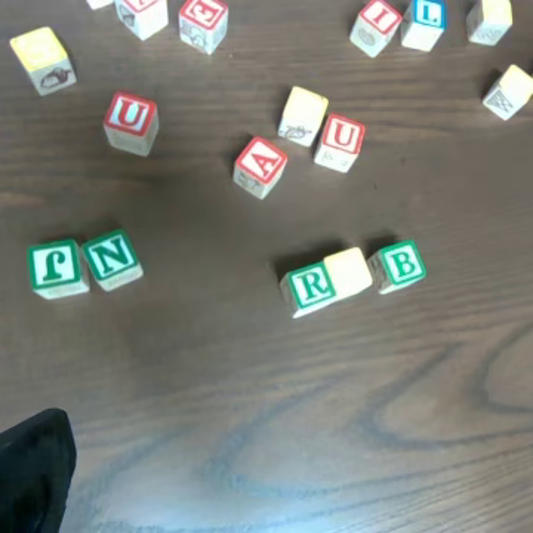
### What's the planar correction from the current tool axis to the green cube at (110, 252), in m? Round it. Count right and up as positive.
-0.13, -0.06

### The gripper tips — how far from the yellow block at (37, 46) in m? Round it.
0.37

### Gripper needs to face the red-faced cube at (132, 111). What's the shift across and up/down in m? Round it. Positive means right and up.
-0.12, 0.02

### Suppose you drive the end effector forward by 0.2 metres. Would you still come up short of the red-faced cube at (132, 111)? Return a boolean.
true

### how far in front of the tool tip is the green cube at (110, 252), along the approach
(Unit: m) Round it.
0.22

